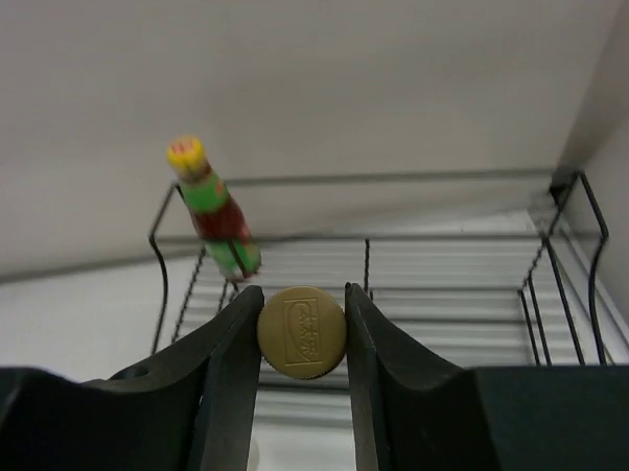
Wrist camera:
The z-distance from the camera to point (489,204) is 27.4 inches.
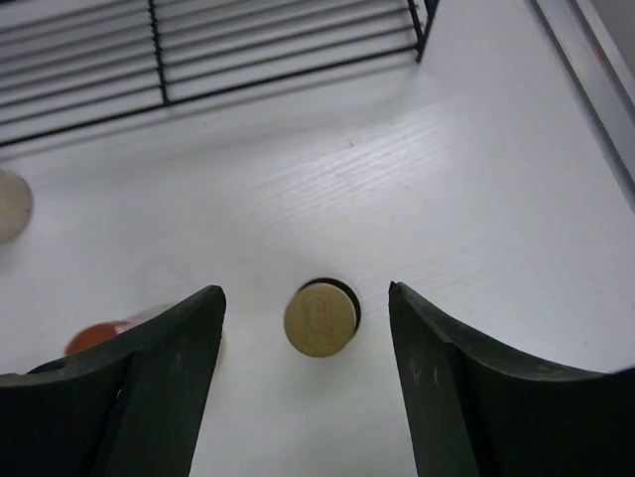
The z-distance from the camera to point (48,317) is 12.4 inches.
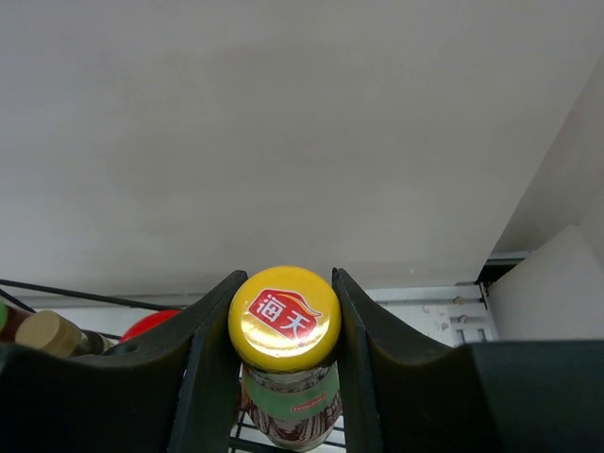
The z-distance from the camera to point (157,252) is 19.9 inches.
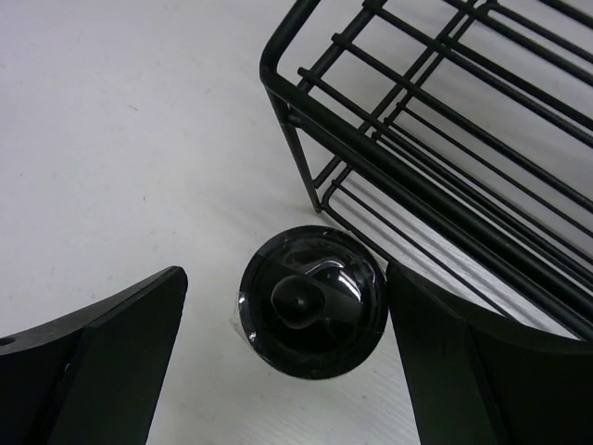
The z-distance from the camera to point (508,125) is 10.0 inches.
